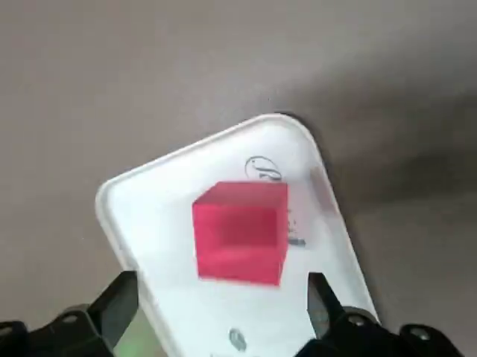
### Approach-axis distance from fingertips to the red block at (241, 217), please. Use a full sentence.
The forward offset of the red block at (241, 217) from the gripper's fingertips along the gripper's axis is 1.8 in.

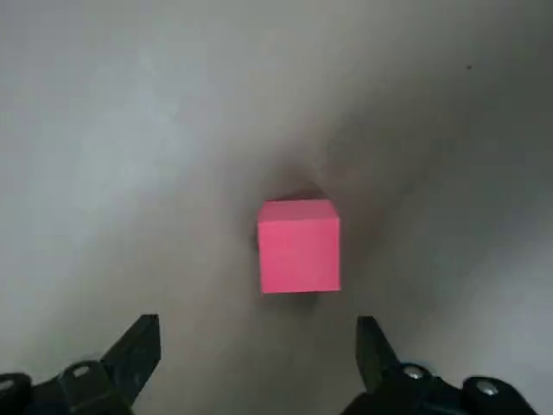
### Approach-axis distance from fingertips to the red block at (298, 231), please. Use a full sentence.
The forward offset of the red block at (298, 231) from the gripper's fingertips along the gripper's axis is 3.4 in.

